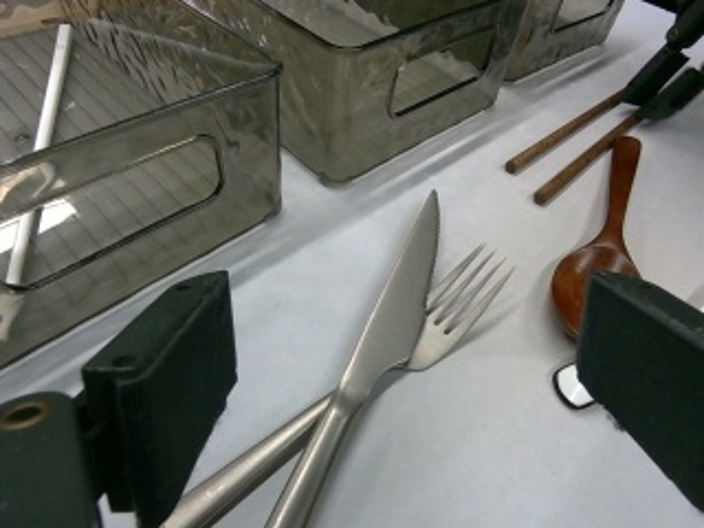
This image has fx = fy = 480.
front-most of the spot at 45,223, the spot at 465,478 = spot at 465,478
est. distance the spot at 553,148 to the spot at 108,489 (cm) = 30.1
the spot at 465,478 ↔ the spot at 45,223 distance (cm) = 20.7
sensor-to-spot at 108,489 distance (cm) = 6.7
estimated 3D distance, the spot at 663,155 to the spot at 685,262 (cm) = 9.9
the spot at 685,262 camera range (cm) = 24.2
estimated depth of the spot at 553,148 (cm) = 29.8
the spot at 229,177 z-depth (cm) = 19.8
